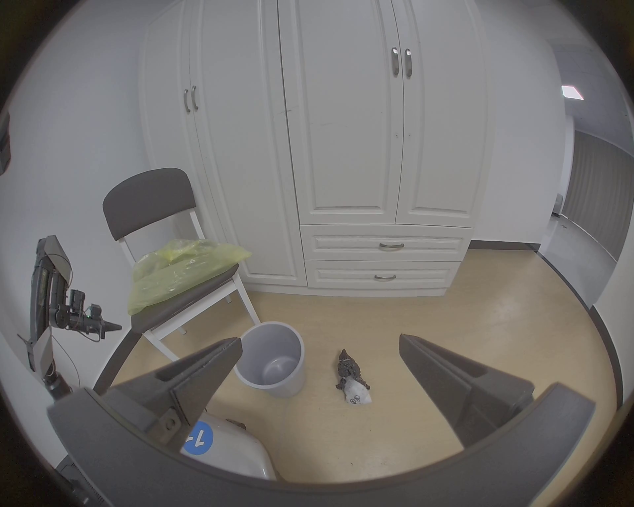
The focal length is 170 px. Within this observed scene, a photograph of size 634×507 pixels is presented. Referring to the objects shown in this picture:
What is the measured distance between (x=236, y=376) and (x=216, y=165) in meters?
0.90

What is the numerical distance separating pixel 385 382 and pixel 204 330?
91.8cm

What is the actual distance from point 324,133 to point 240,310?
3.147 feet

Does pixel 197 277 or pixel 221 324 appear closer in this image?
pixel 197 277

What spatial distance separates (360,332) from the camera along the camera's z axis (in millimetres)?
748

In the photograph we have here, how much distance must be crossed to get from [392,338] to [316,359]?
1.173 feet

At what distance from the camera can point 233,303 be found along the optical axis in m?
0.96

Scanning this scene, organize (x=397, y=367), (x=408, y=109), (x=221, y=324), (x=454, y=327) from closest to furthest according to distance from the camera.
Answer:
(x=408, y=109)
(x=397, y=367)
(x=454, y=327)
(x=221, y=324)

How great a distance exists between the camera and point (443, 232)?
0.64 meters

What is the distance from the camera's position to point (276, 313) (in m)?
0.88

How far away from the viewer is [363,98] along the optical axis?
42.6cm

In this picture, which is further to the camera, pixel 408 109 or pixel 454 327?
pixel 454 327

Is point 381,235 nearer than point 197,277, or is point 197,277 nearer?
point 197,277

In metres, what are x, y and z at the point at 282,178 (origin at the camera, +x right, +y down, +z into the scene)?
(-0.132, -0.293, 0.619)

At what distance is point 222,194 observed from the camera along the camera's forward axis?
0.68 meters

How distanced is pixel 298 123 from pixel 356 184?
300mm

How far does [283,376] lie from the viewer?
60.4 centimetres

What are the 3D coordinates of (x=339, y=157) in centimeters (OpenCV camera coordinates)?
(7.9, -34.0, 55.1)

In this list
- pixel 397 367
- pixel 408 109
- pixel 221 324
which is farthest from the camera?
pixel 221 324

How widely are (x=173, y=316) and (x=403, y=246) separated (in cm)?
87.8

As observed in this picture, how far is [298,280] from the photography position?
0.91 m

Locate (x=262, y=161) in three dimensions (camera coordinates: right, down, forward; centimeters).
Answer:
(-20.9, -35.3, 58.9)

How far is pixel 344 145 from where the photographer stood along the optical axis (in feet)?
1.73
